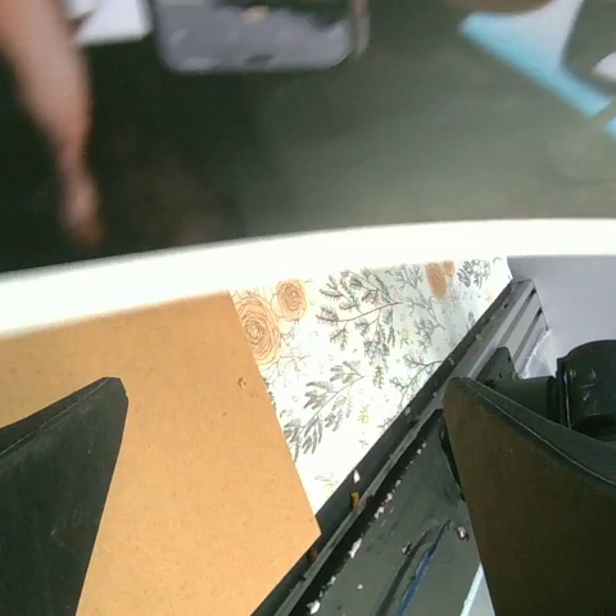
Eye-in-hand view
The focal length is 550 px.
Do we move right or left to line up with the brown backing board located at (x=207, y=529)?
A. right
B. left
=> B
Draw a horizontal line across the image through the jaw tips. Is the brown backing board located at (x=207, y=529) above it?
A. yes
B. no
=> B
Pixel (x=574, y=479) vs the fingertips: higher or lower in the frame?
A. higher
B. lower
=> B
